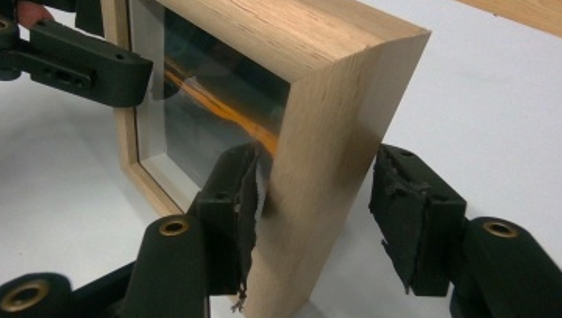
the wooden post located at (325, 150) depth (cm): 6.9
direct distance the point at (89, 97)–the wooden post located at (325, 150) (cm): 11.0
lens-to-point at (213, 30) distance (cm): 8.1
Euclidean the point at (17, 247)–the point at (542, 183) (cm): 27.5
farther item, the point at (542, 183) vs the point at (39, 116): point at (39, 116)
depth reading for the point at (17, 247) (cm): 17.8
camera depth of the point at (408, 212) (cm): 7.6
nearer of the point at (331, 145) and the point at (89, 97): point at (331, 145)
